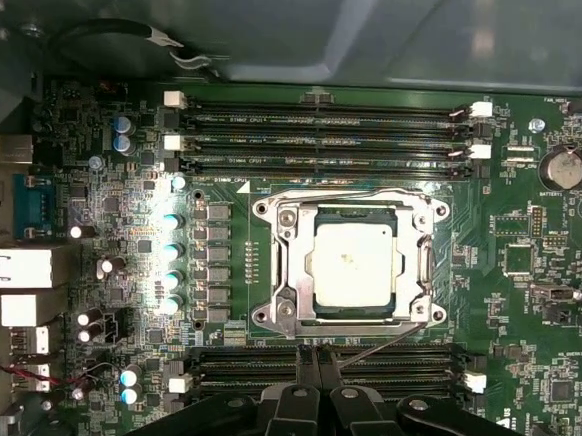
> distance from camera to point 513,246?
21.6 centimetres
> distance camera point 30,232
19.3 centimetres
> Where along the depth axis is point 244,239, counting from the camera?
20.6 centimetres
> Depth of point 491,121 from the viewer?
21.4 centimetres
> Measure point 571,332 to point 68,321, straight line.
27.4 centimetres
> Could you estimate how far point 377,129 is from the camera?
20.6 centimetres
